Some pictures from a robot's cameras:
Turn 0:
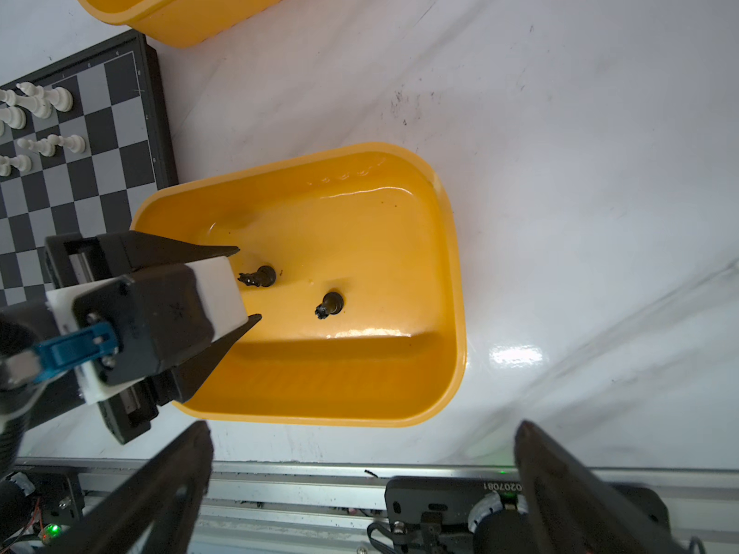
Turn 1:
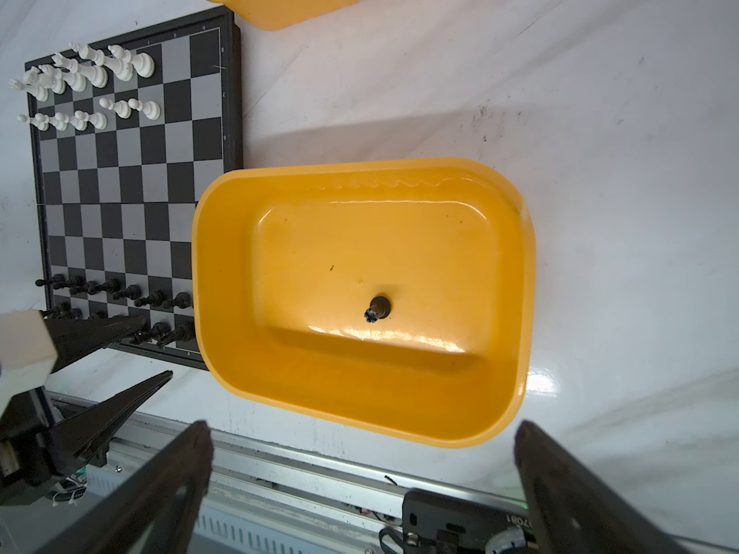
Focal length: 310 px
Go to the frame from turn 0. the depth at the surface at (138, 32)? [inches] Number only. 9.8
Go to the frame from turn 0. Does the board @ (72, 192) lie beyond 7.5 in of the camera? yes
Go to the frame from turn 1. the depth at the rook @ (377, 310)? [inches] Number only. 9.5
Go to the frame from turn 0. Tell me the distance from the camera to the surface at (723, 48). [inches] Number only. 7.1
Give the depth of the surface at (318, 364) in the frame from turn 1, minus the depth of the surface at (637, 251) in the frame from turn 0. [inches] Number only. 2.8
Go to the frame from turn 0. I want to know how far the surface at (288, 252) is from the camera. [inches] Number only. 10.5
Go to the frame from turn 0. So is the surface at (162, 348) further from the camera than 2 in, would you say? yes
